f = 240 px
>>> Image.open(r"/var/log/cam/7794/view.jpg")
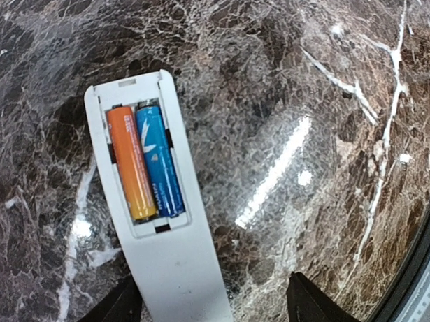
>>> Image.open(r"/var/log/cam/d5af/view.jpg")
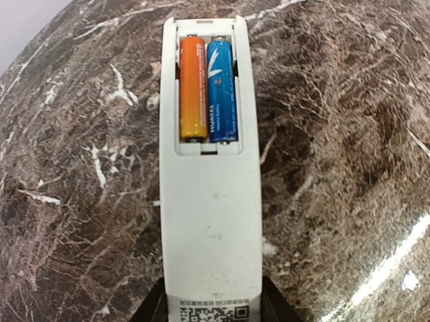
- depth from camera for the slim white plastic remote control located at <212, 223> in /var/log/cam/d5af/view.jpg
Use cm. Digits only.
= 7.9
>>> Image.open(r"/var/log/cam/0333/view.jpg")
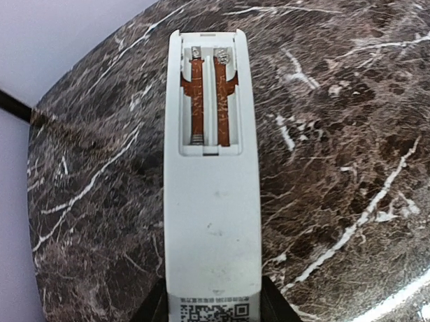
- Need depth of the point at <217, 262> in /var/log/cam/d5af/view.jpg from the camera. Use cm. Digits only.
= 7.7
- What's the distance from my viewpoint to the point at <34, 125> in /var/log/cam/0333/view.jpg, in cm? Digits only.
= 41.7
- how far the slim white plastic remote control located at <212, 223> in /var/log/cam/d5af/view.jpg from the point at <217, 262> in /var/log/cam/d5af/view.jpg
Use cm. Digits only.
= 1.4
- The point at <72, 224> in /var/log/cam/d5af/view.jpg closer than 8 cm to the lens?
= No.
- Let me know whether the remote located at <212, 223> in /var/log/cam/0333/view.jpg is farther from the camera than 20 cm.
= No.
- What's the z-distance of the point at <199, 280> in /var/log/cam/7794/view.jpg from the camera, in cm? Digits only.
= 8.8
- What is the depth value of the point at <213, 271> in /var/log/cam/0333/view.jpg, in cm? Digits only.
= 7.9
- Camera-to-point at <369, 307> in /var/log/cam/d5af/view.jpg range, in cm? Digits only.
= 10.2
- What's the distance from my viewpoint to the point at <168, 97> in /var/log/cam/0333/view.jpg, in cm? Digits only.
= 9.2
